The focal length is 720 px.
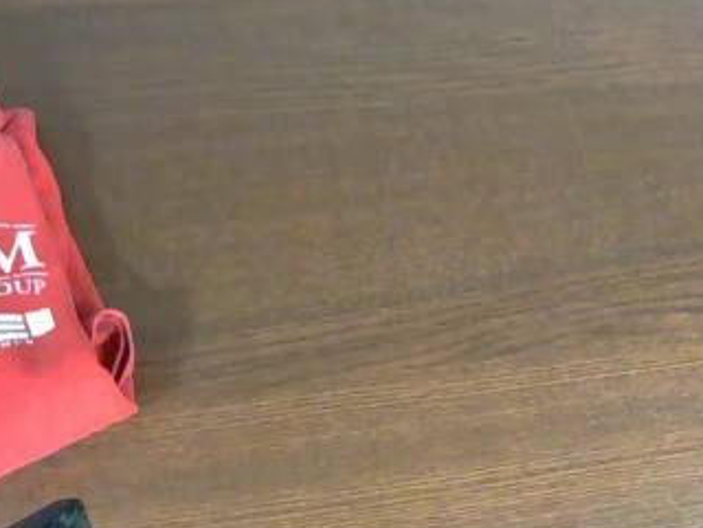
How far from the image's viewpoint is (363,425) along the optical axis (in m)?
0.35

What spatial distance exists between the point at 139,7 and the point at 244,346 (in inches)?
9.77

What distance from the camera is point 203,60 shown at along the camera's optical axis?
1.510ft

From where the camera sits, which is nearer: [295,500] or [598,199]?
[295,500]

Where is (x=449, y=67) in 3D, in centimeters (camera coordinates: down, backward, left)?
(-12.5, -45.3, -6.3)

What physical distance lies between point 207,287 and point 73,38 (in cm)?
19.9

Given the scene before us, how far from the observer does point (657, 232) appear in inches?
15.39

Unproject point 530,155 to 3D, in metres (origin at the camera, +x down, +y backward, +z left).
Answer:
(-0.065, -0.419, -0.107)

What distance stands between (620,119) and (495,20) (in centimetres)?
10.9

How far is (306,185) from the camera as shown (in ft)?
1.36

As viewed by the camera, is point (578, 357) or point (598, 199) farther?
point (598, 199)

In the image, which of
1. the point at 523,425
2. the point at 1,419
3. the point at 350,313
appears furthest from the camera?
the point at 350,313

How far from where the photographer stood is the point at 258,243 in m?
0.40

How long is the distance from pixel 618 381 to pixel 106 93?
339 mm

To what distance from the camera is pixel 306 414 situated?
351 millimetres

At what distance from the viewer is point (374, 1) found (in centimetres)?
48.2

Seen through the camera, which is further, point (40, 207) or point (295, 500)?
point (40, 207)

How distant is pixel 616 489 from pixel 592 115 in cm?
22.8

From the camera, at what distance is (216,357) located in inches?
14.47

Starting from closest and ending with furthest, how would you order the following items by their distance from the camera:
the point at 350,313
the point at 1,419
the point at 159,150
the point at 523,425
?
the point at 1,419
the point at 523,425
the point at 350,313
the point at 159,150

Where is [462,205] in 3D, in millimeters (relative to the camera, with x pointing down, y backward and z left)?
(-33, -404, -64)

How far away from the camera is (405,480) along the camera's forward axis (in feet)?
1.10

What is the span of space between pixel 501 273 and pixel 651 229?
0.308 ft
